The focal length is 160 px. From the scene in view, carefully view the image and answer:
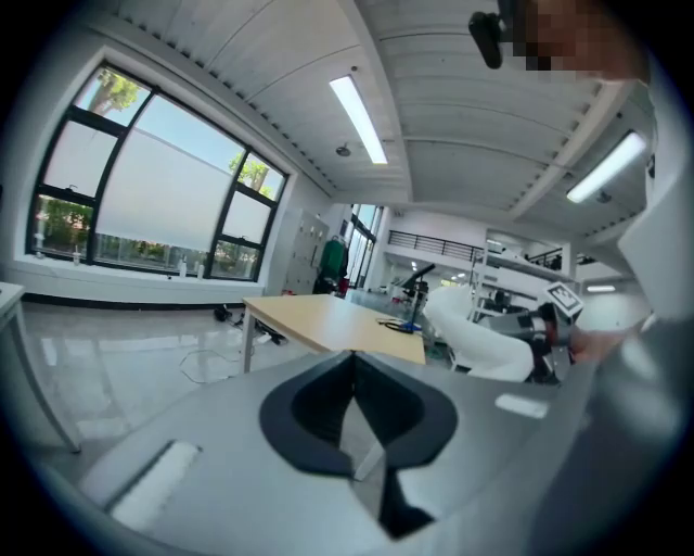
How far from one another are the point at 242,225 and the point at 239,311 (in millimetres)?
1344

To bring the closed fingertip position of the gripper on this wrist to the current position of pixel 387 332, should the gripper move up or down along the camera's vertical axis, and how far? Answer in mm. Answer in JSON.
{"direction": "down", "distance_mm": 347}

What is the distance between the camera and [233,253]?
227.9cm

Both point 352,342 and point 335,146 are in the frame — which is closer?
point 352,342

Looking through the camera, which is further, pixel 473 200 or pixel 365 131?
pixel 473 200

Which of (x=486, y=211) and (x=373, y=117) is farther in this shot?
(x=486, y=211)

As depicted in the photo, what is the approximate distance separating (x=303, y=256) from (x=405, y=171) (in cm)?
207.2

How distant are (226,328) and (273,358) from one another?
0.741 m

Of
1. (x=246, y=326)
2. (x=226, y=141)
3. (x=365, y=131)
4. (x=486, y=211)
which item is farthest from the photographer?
(x=486, y=211)

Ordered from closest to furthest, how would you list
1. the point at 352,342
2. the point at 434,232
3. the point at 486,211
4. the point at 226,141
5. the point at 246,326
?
the point at 352,342 < the point at 246,326 < the point at 226,141 < the point at 486,211 < the point at 434,232

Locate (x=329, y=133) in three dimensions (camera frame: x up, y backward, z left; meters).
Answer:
(1.871, -1.863, 0.307)

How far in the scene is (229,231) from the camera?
211.7cm

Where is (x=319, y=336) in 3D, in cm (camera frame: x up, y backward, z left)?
(-30.4, -68.9, 14.3)

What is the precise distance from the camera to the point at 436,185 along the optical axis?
7.825 feet

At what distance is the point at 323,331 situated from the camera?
2.448 ft

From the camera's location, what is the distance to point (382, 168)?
2.436 metres

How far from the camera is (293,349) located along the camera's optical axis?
1.666 metres

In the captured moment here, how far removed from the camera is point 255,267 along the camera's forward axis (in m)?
2.691

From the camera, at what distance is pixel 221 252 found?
2.089 m

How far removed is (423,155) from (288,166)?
214.2cm

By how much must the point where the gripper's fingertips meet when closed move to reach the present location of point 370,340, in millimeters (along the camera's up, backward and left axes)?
(-311, -667, -88)

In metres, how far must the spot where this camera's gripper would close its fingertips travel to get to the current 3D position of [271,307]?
0.876

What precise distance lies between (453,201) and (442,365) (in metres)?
2.758

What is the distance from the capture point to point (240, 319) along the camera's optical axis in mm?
1859

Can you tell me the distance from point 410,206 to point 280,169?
2.565m

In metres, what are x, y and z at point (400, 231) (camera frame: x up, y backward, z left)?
(1.464, -6.319, -1.986)

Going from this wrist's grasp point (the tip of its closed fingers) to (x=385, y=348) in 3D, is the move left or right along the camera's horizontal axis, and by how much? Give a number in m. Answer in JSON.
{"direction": "right", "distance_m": 0.155}
